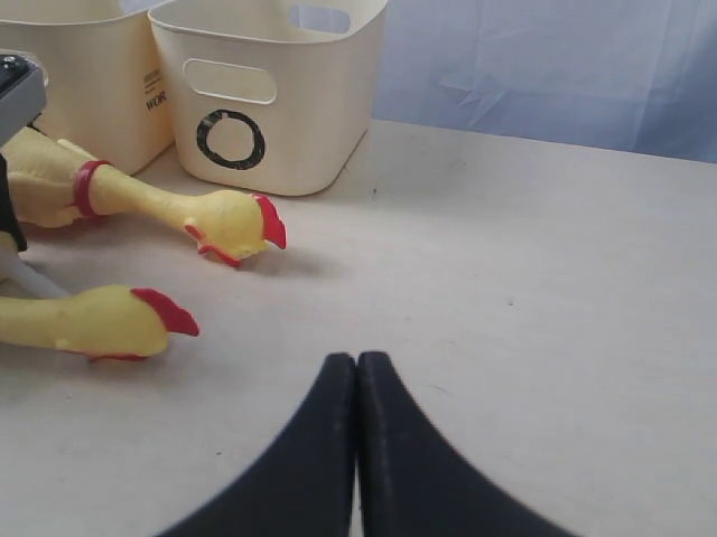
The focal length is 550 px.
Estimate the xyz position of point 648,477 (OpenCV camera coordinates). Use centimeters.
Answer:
(15.7, 12.6, 30.2)

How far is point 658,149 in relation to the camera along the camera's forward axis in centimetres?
74.9

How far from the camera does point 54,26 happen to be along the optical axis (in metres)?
0.417

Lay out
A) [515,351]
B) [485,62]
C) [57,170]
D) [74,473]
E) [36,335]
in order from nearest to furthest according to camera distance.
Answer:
[74,473]
[36,335]
[515,351]
[57,170]
[485,62]

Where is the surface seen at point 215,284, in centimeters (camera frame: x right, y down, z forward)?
(-10.5, 2.9, 40.8)

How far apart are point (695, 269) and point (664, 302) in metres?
0.065

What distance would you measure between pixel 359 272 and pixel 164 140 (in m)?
0.264

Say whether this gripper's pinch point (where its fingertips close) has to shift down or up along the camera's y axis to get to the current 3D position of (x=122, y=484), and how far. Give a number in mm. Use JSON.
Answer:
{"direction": "down", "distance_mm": 89}

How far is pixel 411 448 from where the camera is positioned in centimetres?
7.9

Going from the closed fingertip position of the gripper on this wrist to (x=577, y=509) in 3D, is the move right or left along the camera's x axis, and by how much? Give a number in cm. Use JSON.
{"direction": "right", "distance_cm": 11.3}

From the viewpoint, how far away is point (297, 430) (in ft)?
0.278

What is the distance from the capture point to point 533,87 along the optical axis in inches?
29.38

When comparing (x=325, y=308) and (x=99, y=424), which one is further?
(x=325, y=308)

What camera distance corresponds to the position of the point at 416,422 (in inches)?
3.40

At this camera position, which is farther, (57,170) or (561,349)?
(57,170)

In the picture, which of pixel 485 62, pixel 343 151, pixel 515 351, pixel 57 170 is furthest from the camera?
pixel 485 62

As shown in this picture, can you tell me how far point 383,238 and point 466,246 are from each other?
7.1 centimetres

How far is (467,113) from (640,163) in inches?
9.79

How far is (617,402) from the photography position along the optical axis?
343mm

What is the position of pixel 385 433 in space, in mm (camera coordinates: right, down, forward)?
(4, 28, 83)

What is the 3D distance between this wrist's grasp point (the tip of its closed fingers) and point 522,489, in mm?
216

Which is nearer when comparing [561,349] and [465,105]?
[561,349]

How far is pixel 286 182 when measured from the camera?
1.641ft

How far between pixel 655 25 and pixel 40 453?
0.750 m

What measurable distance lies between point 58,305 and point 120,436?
0.079 meters

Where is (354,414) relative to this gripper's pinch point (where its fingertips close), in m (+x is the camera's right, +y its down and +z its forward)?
(0.000, -0.004, -0.028)

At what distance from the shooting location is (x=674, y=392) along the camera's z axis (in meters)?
0.352
